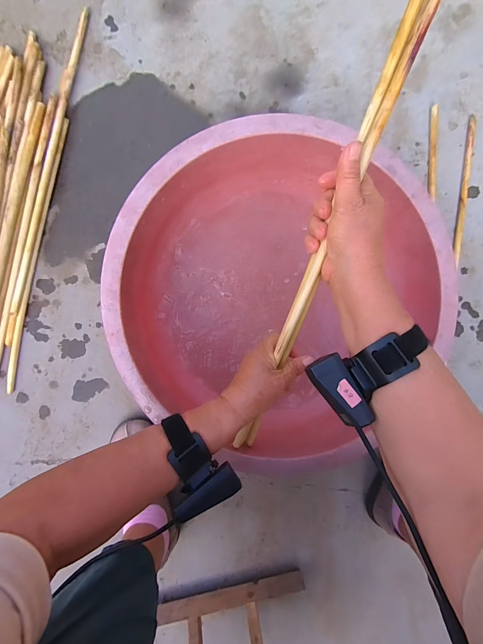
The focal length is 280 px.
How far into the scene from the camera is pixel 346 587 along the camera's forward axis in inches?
21.39

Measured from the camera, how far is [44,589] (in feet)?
0.597

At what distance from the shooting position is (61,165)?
478 mm

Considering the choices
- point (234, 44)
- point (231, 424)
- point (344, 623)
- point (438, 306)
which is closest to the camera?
point (231, 424)

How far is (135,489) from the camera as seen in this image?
24.0cm

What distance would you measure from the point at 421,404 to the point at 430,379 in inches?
0.88

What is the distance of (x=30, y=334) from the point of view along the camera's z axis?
50.0 cm

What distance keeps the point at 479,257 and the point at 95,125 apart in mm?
731

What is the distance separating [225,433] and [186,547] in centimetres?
39.7

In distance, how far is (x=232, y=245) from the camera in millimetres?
480

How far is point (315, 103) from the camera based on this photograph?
0.496 meters

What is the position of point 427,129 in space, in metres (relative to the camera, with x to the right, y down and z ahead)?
(0.334, -0.346, 0.500)

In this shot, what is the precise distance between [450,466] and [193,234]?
0.441 meters

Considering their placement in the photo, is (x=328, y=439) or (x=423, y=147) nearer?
(x=328, y=439)

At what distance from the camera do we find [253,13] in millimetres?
473

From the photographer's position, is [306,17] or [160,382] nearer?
[160,382]

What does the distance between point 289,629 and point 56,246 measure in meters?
0.840

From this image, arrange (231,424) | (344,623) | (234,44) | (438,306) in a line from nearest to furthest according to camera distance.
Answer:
(231,424) → (438,306) → (234,44) → (344,623)

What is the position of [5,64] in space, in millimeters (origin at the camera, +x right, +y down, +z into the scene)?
(-366, -398, 430)

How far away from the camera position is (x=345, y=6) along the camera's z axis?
0.482 meters

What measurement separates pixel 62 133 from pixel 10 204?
0.147 m

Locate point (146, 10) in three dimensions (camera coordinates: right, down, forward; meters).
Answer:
(-0.159, -0.519, 0.462)

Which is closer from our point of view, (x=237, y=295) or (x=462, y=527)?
(x=462, y=527)
